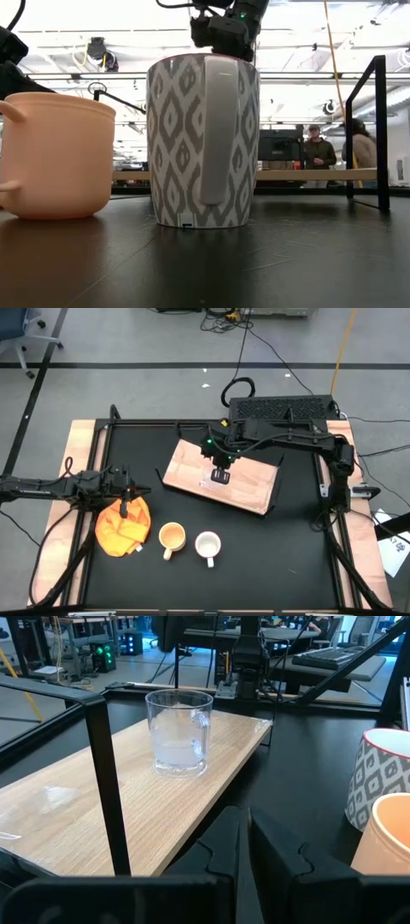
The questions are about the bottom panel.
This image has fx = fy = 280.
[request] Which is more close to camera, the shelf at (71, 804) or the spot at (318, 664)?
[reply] shelf at (71, 804)
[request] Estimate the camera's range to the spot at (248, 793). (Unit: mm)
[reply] 372
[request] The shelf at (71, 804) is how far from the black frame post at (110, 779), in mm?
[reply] 162
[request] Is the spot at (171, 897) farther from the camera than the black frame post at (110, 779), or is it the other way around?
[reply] black frame post at (110, 779)
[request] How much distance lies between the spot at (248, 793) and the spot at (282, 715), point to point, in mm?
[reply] 354
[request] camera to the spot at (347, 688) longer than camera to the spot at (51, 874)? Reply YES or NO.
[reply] YES
